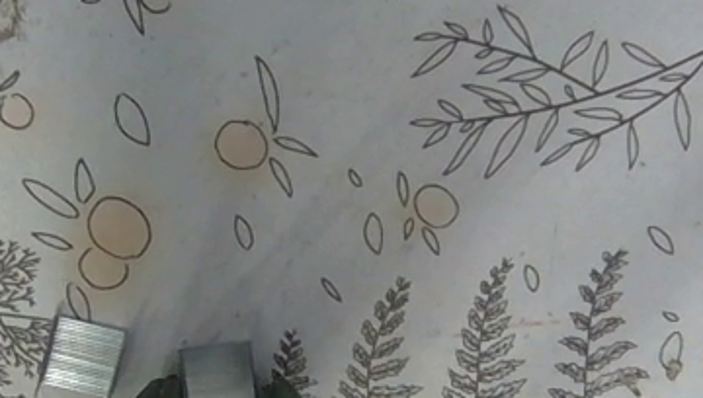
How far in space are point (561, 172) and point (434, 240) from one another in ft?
0.08

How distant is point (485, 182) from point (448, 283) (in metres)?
0.02

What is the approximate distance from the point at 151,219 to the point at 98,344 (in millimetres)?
24

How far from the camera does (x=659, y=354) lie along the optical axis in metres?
0.16

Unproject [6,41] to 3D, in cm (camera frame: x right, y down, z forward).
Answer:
(-5.2, -2.4, 12.4)

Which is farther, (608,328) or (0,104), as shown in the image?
(608,328)

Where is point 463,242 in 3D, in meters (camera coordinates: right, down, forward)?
(0.018, 0.008, 0.147)

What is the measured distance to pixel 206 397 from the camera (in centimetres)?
14.6

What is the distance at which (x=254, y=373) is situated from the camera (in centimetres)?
14.7

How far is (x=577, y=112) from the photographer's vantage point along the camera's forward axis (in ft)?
0.47

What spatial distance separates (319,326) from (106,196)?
43 millimetres

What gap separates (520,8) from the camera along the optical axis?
0.454 ft

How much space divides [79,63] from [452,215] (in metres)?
0.07

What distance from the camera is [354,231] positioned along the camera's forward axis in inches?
5.63

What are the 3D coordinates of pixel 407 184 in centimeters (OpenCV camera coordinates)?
(0.9, -0.2, 14.3)

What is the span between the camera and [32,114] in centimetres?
12.8

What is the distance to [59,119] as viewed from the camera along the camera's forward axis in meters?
0.13

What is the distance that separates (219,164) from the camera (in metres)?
0.14
